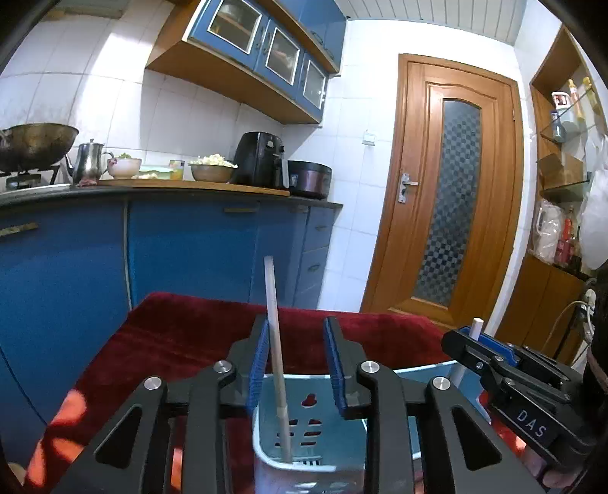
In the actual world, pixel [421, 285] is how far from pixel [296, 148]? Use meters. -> About 1.220 m
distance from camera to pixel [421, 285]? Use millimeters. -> About 1307 mm
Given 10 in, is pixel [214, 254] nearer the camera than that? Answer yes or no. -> No
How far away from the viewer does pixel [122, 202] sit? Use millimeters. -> About 374 mm
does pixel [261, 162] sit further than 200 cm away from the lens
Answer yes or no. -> No
